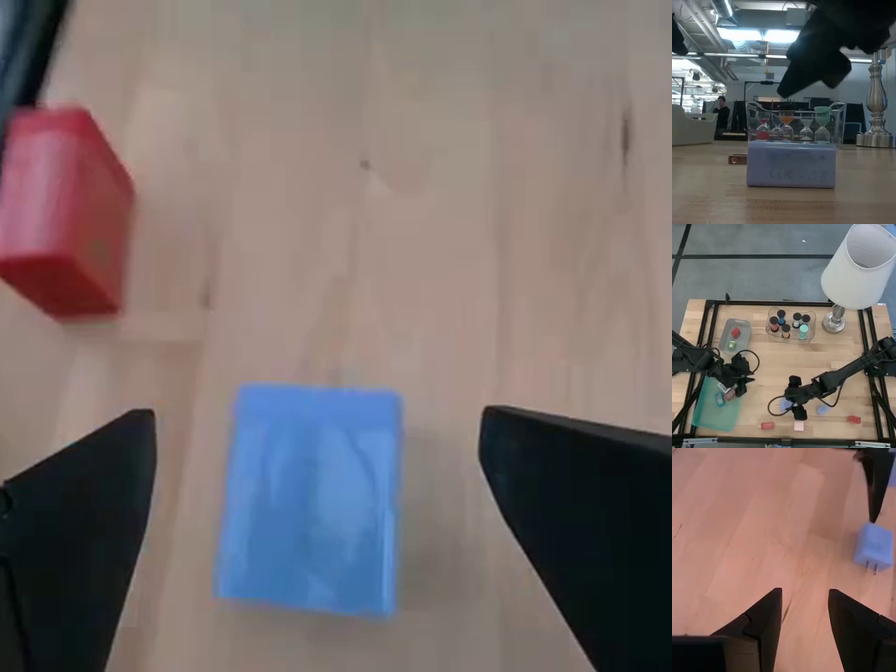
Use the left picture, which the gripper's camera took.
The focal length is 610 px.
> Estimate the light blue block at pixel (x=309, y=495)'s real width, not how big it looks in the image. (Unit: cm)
Something like 4.2 cm.
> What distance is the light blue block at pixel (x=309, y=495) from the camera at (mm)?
That's 151 mm.
